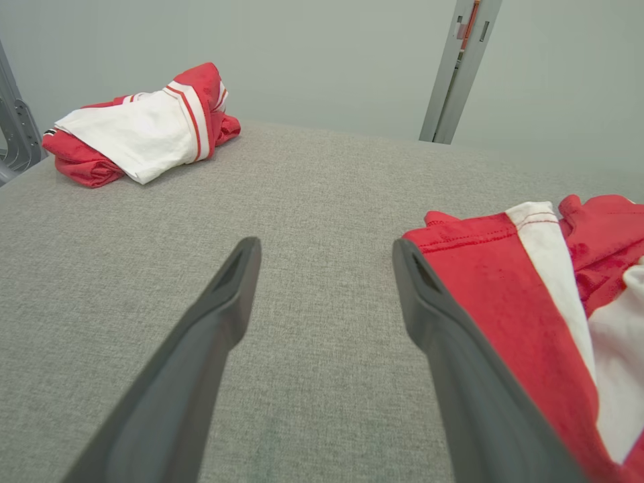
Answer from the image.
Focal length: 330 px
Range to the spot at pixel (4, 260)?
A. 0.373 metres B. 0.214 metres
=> B.
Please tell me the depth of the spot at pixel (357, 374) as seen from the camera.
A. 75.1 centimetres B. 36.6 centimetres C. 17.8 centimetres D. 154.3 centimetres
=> C.
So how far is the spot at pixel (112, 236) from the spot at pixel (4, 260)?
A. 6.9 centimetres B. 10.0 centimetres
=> A.
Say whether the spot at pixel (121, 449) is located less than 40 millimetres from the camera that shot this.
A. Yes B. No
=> B.
